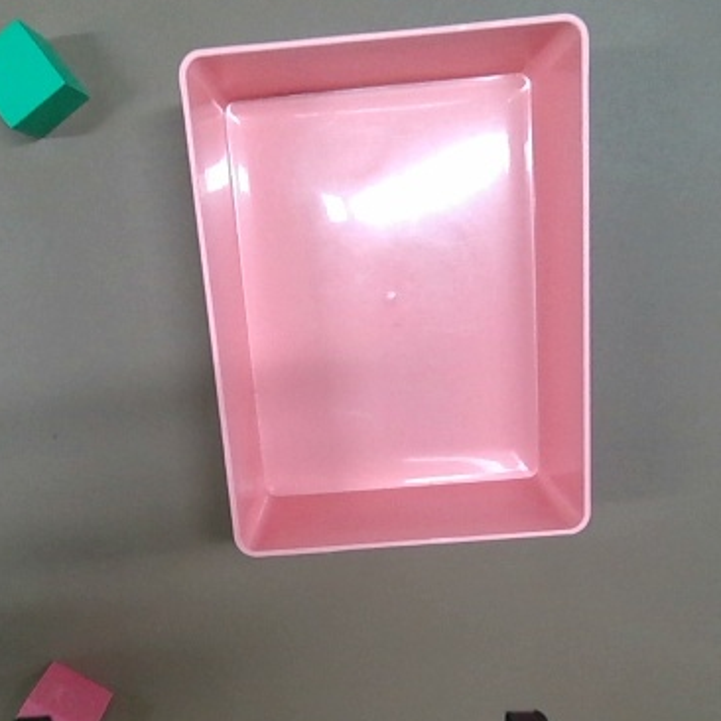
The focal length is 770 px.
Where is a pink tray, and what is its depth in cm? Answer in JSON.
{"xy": [391, 182], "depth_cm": 55.1}
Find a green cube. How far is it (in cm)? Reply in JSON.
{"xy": [18, 69], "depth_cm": 49.4}
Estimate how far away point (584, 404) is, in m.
0.496
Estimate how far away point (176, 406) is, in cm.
59.8
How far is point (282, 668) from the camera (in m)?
0.655
